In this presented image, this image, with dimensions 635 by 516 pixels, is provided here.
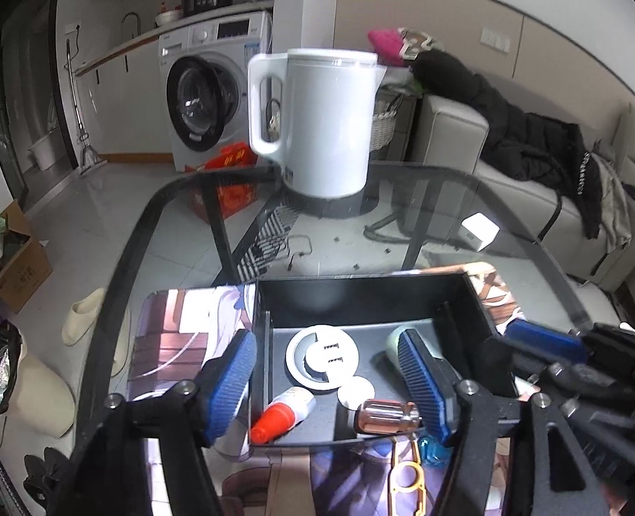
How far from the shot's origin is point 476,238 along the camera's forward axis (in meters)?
0.335

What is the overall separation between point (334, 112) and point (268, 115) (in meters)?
0.719

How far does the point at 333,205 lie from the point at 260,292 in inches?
9.28

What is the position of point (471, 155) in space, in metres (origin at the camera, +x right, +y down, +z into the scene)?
(0.488, -0.331, 0.713)

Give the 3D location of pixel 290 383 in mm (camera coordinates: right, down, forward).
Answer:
(-23, 103, 204)

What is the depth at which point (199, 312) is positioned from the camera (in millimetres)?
251

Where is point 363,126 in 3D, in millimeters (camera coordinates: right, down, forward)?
(66, -194, 360)

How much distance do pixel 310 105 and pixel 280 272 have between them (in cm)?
22.5

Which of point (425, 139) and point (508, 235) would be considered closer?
point (508, 235)

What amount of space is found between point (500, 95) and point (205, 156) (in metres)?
1.423

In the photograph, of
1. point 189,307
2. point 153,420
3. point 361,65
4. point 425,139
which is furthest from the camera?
point 425,139

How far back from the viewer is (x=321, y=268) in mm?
310

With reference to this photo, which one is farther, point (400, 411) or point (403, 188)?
point (403, 188)

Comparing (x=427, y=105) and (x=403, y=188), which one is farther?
(x=427, y=105)

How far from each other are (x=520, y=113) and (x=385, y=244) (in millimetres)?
1120

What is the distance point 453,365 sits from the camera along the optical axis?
0.668 ft

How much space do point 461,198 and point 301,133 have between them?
0.313 m

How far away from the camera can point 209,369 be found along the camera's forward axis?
0.086 meters

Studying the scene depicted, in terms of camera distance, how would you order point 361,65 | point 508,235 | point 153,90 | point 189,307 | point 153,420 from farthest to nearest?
point 153,90
point 508,235
point 361,65
point 189,307
point 153,420

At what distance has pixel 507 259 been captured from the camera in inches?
13.02

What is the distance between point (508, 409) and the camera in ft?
0.197

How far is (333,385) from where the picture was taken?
0.189 meters

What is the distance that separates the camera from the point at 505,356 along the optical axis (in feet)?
0.358
